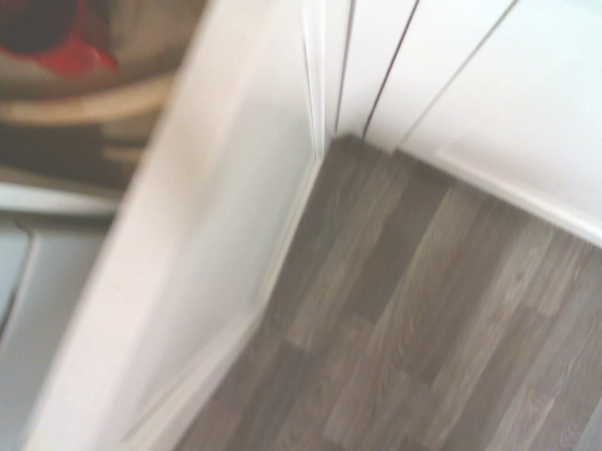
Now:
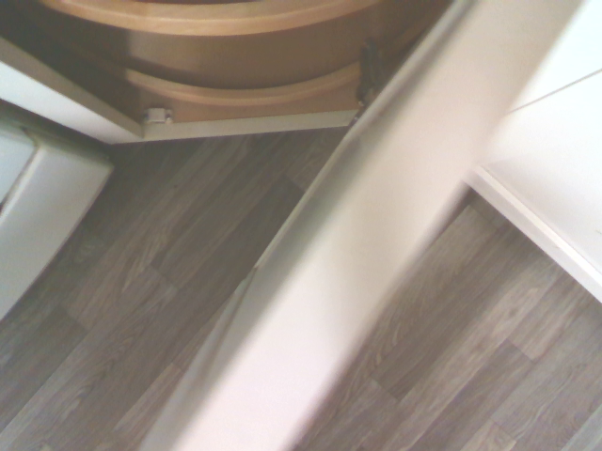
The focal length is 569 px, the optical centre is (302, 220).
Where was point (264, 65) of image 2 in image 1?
hidden
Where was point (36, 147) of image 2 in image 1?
[30, 237]
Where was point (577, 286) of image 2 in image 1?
[575, 236]
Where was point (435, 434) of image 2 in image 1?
[473, 409]
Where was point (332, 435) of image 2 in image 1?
[376, 432]
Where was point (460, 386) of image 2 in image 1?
[486, 358]
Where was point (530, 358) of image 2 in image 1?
[548, 315]
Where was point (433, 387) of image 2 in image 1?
[460, 365]
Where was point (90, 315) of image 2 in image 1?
hidden
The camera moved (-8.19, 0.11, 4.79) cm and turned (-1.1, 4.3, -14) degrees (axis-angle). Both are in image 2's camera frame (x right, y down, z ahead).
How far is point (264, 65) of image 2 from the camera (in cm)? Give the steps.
In image 1: hidden, so can't triangulate
Estimated depth: about 76.4 cm
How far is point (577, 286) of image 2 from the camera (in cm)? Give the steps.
In image 1: (575, 236)
Lens distortion: small
Corrected for the turn = (575, 236) rotated by (1.1, -4.3, 14) degrees = (514, 283)
Disparity in x = 514 - 577 = -63 px
Pixels from centre = 514 - 302 = 212 px
Depth = (focal length * move right - pixels from centre * move ahead) / disparity = (569 * (-8.19) - 212 * 4.79) / (-63) = (-4660.11 - 1015.48) / (-63) = -5675.59 / (-63) = 90.1 cm
